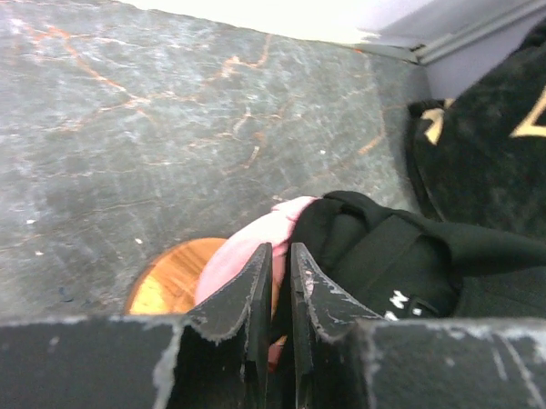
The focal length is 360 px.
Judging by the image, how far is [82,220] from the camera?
11.32 inches

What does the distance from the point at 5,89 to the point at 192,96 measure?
6.10 inches

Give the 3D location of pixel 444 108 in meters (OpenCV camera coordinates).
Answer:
(0.293, -0.164, 0.592)

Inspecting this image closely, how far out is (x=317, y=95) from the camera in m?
0.491

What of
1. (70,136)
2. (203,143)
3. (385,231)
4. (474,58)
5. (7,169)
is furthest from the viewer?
(474,58)

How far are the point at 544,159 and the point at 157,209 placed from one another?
0.472 m

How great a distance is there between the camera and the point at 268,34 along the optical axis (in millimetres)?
449

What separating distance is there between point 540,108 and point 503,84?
66 millimetres

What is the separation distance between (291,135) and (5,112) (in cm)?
28.7

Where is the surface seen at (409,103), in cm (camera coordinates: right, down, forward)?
(25.7, -19.0, 65.3)

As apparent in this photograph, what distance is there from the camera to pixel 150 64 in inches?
13.53

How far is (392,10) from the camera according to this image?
50.9 cm

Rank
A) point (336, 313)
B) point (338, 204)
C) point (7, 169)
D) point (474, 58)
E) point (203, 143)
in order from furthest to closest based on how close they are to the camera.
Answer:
point (474, 58) → point (203, 143) → point (7, 169) → point (338, 204) → point (336, 313)

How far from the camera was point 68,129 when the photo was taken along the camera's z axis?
291mm

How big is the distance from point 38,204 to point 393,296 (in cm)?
26.1

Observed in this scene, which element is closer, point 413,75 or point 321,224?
point 321,224

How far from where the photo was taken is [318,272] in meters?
0.106

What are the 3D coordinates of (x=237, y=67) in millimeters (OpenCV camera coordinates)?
(-41, -158, 410)

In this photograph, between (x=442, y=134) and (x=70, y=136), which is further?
(x=442, y=134)

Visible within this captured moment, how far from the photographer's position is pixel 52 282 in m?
0.269

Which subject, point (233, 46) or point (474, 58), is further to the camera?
point (474, 58)

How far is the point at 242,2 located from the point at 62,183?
269 millimetres

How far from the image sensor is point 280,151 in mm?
432
